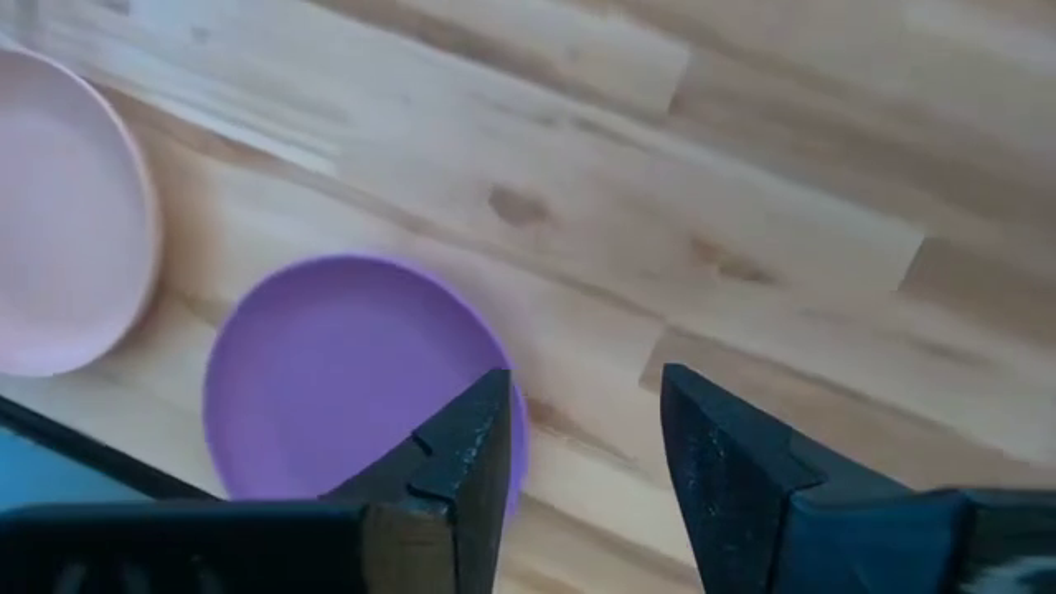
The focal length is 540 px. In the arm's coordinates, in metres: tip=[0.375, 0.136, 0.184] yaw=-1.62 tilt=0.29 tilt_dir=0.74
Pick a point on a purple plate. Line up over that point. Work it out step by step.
Purple plate: pixel (353, 345)
Going straight down, the gripper lands at: (630, 279)
Error right in the picture ≈ -0.162 m
Error up in the picture ≈ -0.044 m
Picture right, in the arm's axes = (cos(yaw), sin(yaw)) = (cos(-1.62), sin(-1.62)) = (-0.049, -0.999)
Picture up, in the arm's axes = (-sin(yaw), cos(yaw)) = (0.999, -0.049)
Move = error right * picture right + error up * picture up = -0.162 * (-0.049, -0.999) + (-0.044) * (0.999, -0.049) = (-0.036, 0.164) m
New position = tip + move = (0.375, 0.136) + (-0.036, 0.164) = (0.339, 0.300) m
Length of the move = sqrt((-0.036)^2 + 0.164^2) = 0.168 m
Lined up before moving (within 0.02 m)? 0.168 >= 0.02, so no
